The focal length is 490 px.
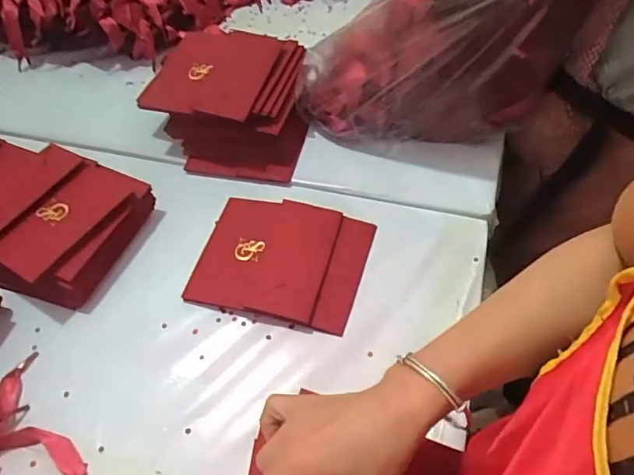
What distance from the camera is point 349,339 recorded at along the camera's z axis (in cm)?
47.3

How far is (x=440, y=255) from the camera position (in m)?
0.529

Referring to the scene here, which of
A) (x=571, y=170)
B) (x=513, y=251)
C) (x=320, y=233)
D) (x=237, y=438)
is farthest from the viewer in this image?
(x=513, y=251)

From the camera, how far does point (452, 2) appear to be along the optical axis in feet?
1.502

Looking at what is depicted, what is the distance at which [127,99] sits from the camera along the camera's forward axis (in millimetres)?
732

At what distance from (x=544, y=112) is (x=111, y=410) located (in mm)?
573

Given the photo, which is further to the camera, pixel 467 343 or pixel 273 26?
pixel 273 26

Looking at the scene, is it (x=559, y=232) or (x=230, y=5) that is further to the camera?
(x=230, y=5)

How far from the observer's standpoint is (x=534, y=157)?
0.614 metres

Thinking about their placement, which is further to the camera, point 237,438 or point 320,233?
point 320,233

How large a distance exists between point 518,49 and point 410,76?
0.109 metres

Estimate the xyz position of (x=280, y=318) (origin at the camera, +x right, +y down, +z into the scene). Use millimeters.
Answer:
(-37, 81, 487)

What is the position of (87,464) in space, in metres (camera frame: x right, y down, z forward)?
(-0.199, 0.197, 0.426)

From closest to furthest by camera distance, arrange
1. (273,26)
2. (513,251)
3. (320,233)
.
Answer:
(320,233) < (513,251) < (273,26)

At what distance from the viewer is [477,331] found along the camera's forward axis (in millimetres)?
319

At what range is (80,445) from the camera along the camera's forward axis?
435mm

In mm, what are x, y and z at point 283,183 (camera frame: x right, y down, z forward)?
(-41, -65, 594)

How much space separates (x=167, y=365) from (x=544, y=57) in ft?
1.642

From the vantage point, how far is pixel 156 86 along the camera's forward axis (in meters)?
0.616

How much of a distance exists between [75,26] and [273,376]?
59.0 centimetres

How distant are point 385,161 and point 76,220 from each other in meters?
0.357

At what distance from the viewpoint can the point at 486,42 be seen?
48.9 centimetres

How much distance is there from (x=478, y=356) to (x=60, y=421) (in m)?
0.375
